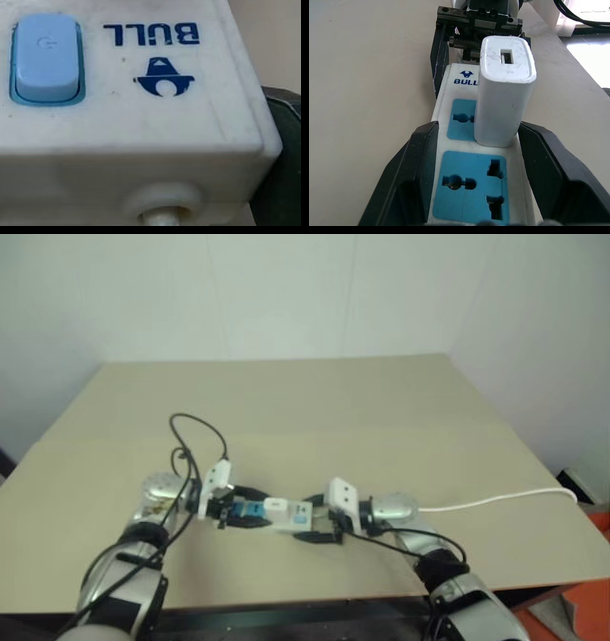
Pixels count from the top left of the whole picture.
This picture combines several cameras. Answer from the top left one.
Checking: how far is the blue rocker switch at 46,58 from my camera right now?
Depth: 0.075 meters.

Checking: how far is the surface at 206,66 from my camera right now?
Depth: 0.084 meters.

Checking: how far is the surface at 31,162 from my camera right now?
Depth: 0.070 meters.

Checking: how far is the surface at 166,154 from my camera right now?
Depth: 0.074 meters.

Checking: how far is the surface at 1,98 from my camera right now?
Depth: 0.073 meters.

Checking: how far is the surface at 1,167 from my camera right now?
Depth: 0.069 meters.

